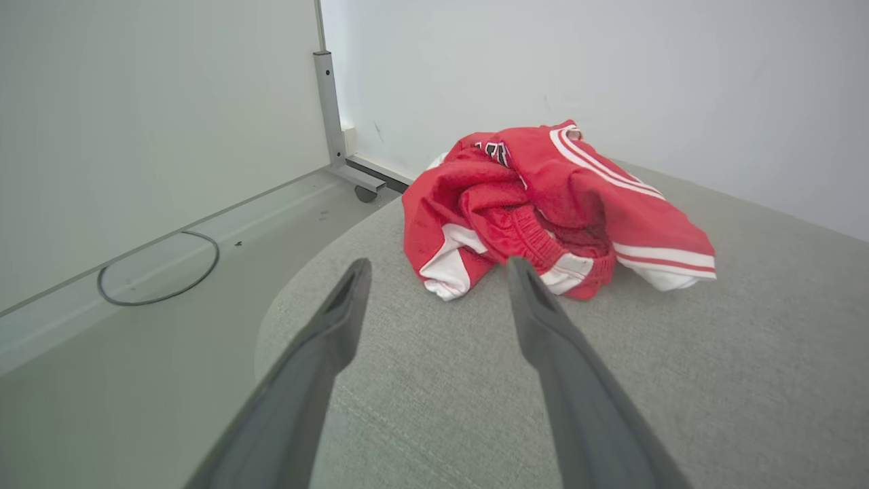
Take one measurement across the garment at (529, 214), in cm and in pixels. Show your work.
Actual size: about 21.3 cm
Edge pixels: (404, 228), (665, 200)
Size in pixels = sqrt((665 - 404)^2 + (228 - 200)^2) = 262 px
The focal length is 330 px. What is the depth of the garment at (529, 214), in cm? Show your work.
Distance = focal length * actual size / size in pixels = 330 * 21.3 / 262 = 26.8 cm
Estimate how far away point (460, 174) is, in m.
0.27
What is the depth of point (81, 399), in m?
0.54
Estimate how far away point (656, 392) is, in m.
0.21
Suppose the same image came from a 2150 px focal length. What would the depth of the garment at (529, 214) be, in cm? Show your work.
Distance = focal length * actual size / size in pixels = 2150 * 21.3 / 262 = 174.8 cm
